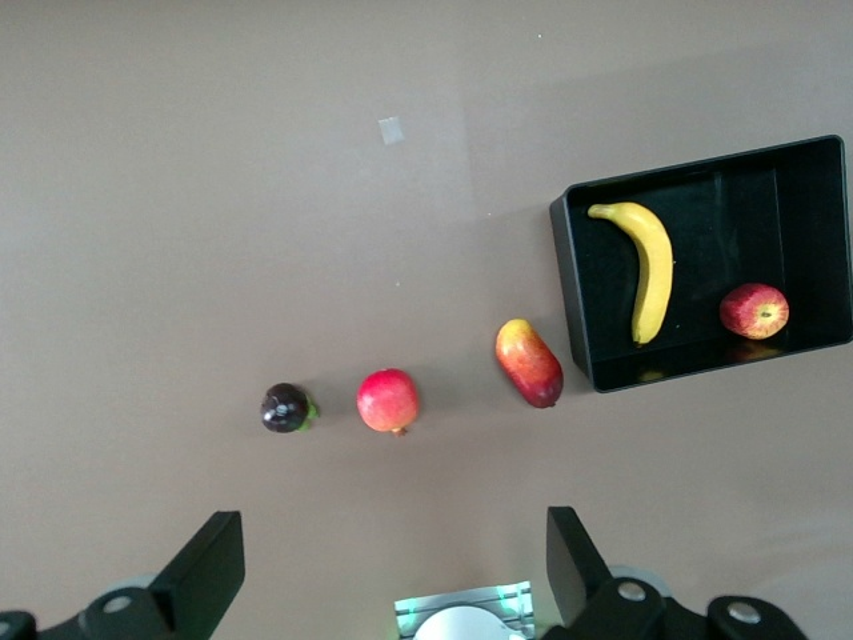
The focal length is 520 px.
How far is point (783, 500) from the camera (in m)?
0.735
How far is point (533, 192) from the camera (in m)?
0.660
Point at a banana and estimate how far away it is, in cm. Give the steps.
Pixel: (648, 267)
Edge pixels: (620, 203), (663, 321)
Apparent size = √((663 − 620)² + (321 − 203)²) = 126 px
Real size ≈ 15.7 cm
Distance = focal length × real size / apparent size = 520 × 15.7 / 126 = 64.8 cm
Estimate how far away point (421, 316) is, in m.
0.678
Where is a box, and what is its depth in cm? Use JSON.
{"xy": [573, 295], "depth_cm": 61.9}
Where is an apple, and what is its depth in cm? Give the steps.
Pixel: (753, 311)
Edge pixels: (743, 336), (766, 284)
Apparent size = √((766 − 743)² + (336 − 284)²) = 57 px
Real size ≈ 7.1 cm
Distance = focal length × real size / apparent size = 520 × 7.1 / 57 = 64.8 cm
